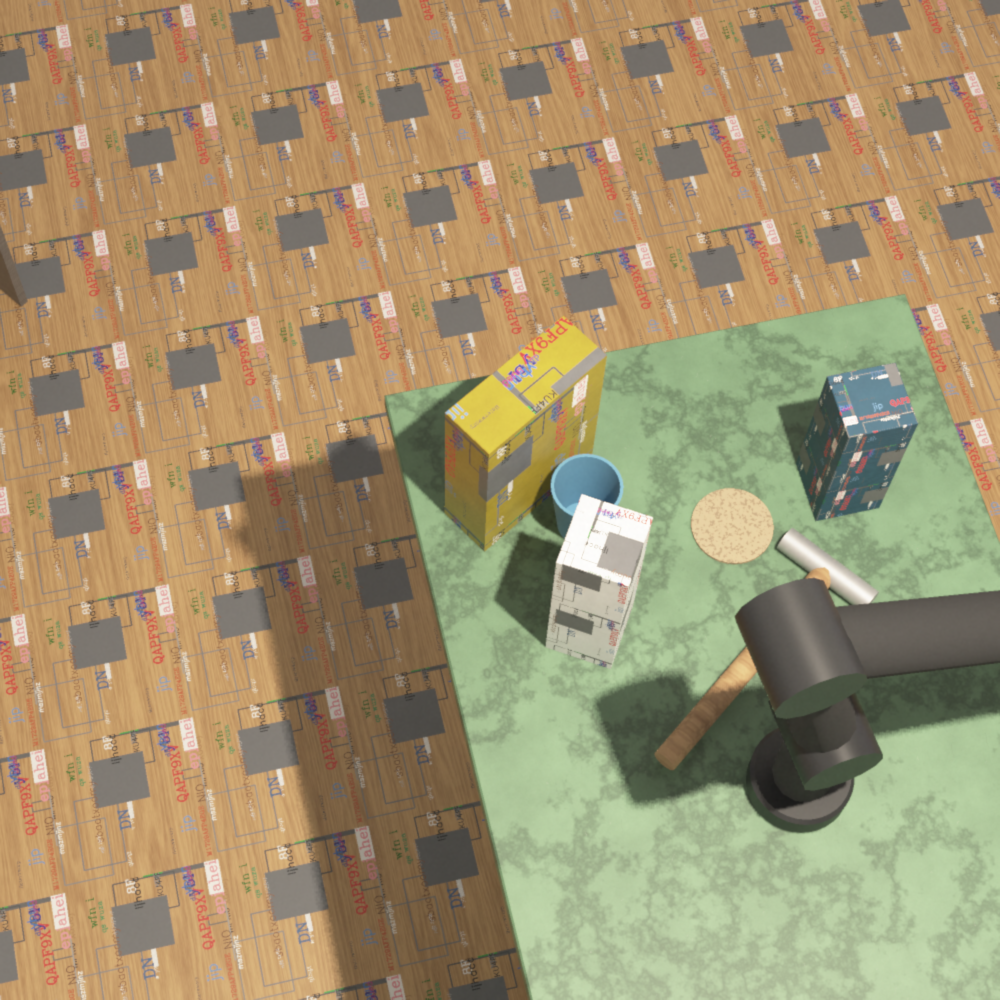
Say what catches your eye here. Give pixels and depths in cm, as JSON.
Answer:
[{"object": "coaster", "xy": [732, 526], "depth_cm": 206.6}, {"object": "hammer", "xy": [743, 663], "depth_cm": 197.7}]

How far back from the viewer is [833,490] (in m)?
2.012

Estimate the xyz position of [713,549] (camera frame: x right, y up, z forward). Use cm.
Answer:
(22.2, -5.1, 205.4)

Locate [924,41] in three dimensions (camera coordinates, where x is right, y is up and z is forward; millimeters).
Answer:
(721, 779, 3360)

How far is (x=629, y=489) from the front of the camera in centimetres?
208.6

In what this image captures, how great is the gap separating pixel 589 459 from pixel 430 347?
110.4 centimetres

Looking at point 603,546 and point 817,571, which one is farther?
point 817,571

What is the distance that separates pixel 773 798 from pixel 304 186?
1.624 m

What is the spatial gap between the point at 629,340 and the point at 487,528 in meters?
1.142

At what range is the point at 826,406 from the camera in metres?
1.954

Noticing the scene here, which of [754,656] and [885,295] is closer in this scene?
[754,656]

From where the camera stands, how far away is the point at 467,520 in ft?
6.643

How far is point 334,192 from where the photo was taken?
10.483ft

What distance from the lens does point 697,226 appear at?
3.185 meters

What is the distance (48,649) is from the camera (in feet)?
9.319

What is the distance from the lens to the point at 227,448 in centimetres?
298.9

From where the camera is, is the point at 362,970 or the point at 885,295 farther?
the point at 885,295

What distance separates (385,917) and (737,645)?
88.6cm
